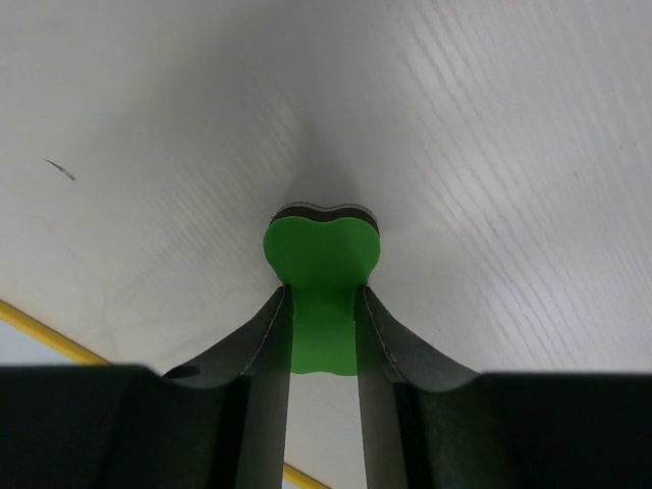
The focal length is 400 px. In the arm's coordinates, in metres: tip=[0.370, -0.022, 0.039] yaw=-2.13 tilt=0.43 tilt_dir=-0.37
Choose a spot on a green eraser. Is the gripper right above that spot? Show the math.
Green eraser: pixel (321, 255)
Spot straight below the gripper: (323, 296)
Error right in the picture ≈ 0.000 m
Error up in the picture ≈ 0.017 m
Picture right, in the arm's axes = (cos(yaw), sin(yaw)) = (cos(-2.13), sin(-2.13)) = (-0.531, -0.848)
Picture up, in the arm's axes = (-sin(yaw), cos(yaw)) = (0.848, -0.531)
Move = error right × picture right + error up × picture up = 0.000 × (-0.531, -0.848) + 0.017 × (0.848, -0.531) = (0.014, -0.009) m
Goal = tip + move = (0.370, -0.022) + (0.014, -0.009) = (0.384, -0.031) m
Length of the move = √(0.014² + (-0.009)²) = 0.017 m
Lined up (within 0.02 m)? 0.017 < 0.02, so yes
